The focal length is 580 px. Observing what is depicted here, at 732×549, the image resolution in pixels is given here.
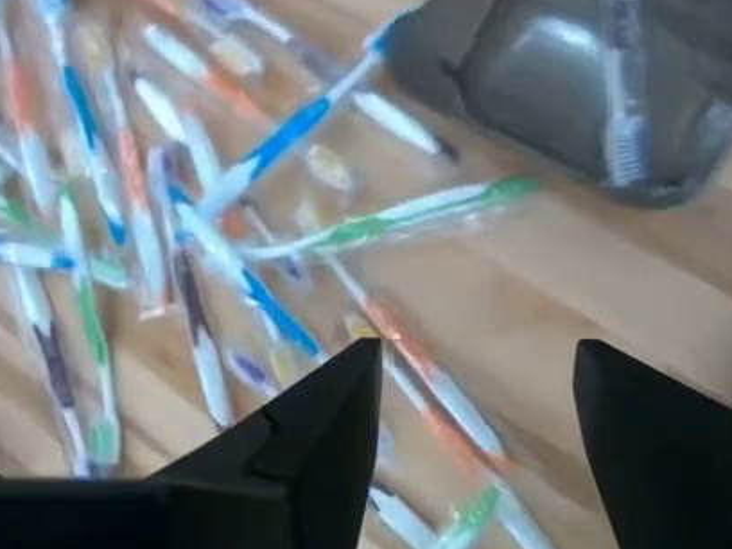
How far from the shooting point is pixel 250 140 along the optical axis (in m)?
0.352

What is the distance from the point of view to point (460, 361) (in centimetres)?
31.3

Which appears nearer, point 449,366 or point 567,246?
point 567,246

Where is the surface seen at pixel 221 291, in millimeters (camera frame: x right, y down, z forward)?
(-86, 10, 365)

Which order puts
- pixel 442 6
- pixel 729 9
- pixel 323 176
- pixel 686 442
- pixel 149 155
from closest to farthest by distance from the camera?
pixel 686 442 → pixel 729 9 → pixel 442 6 → pixel 323 176 → pixel 149 155

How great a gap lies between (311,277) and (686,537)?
0.287 m

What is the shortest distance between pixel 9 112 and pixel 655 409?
0.463 m

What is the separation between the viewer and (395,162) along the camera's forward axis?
32.1 cm

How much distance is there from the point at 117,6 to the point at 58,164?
4.32 inches

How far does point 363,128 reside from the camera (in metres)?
0.327

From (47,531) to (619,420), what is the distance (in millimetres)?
73

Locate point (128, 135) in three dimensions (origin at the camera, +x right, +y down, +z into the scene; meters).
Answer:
(-0.149, -0.088, 0.381)

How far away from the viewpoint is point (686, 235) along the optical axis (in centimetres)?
26.8

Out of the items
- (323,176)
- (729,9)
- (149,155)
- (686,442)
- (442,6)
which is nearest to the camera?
(686,442)

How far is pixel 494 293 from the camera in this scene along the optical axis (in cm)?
30.4

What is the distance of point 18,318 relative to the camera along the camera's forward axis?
0.430 metres

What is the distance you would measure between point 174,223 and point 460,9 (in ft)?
0.692

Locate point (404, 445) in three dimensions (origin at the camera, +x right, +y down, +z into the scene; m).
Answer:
(0.022, 0.096, 0.328)

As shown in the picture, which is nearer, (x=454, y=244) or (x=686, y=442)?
(x=686, y=442)

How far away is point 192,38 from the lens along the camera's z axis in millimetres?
363

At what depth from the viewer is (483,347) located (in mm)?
308

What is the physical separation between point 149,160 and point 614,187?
277 mm

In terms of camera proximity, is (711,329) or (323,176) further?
(323,176)
